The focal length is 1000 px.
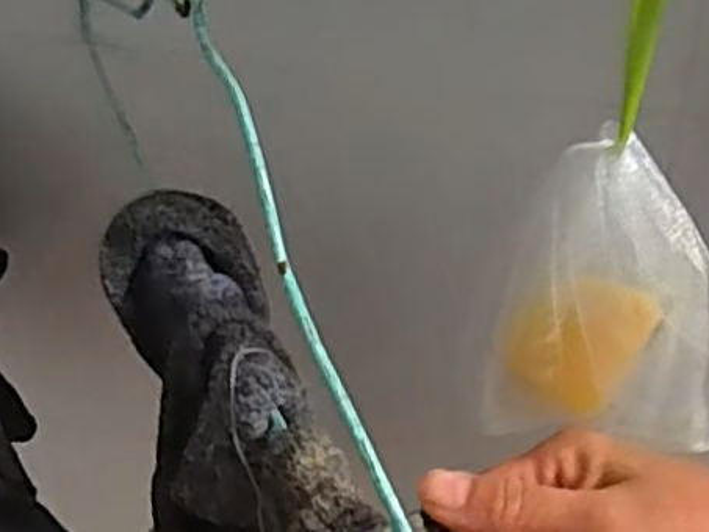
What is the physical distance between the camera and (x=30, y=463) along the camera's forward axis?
0.656 m

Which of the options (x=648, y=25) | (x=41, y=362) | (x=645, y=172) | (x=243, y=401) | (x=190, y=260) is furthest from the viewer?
(x=41, y=362)

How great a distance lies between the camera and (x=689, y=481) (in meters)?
0.275

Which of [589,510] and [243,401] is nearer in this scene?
[589,510]

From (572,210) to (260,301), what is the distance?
16.5 centimetres

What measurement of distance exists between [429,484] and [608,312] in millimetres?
78

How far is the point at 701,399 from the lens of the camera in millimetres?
333

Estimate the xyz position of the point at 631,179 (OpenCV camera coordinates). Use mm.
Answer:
(82, -26, 293)

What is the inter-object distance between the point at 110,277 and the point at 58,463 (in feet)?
0.994

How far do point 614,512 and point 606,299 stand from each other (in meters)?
0.068

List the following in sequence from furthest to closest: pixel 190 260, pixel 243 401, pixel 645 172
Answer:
pixel 190 260
pixel 243 401
pixel 645 172

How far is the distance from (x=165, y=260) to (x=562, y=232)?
0.175 m

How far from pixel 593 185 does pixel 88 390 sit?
18.72 inches

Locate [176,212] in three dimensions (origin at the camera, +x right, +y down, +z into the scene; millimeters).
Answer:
(-71, -22, 403)

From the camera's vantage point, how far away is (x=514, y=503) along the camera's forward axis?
28.0cm

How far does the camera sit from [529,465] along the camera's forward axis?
303mm

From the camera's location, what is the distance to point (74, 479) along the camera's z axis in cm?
67.2

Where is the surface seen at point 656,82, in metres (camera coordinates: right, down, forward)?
(0.129, -0.079, 0.422)

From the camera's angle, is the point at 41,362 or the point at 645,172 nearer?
the point at 645,172

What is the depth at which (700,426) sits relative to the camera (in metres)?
0.339

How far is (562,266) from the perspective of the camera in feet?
0.987

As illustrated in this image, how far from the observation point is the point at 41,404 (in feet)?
2.186

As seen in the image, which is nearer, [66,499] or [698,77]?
[698,77]
